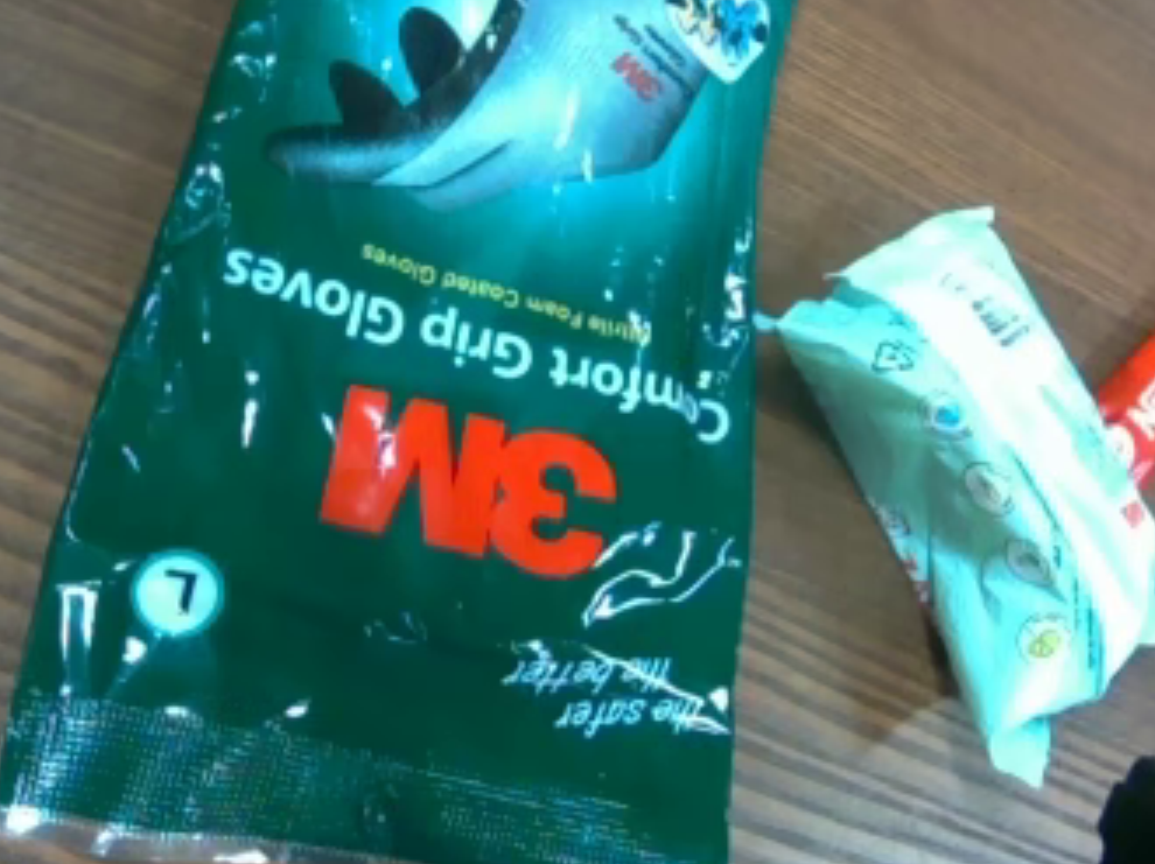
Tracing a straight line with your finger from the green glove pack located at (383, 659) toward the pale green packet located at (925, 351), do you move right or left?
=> right
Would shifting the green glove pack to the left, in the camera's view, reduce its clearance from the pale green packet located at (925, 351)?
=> no
